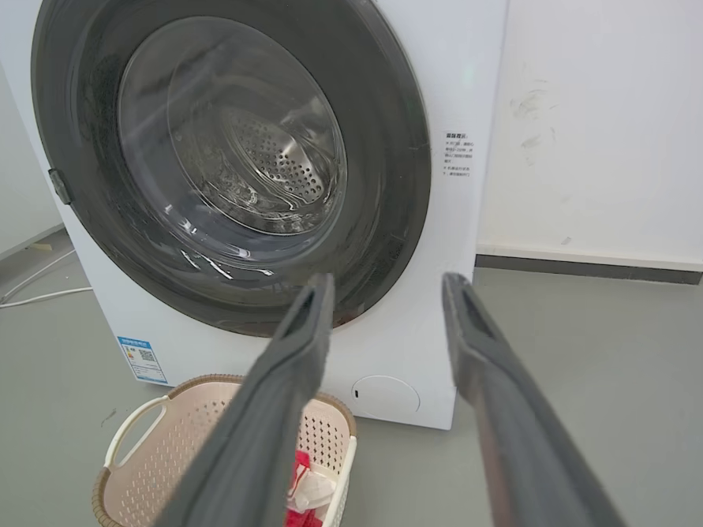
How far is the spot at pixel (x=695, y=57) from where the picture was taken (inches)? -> about 29.5 inches
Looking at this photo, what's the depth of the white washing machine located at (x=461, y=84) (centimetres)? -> about 37.6 centimetres
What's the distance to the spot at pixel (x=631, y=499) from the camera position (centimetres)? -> about 55.5 centimetres
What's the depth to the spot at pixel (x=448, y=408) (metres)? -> about 0.624 metres
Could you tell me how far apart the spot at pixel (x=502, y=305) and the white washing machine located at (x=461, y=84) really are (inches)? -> about 28.3 inches
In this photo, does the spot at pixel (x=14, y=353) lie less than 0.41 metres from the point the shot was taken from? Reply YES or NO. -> NO
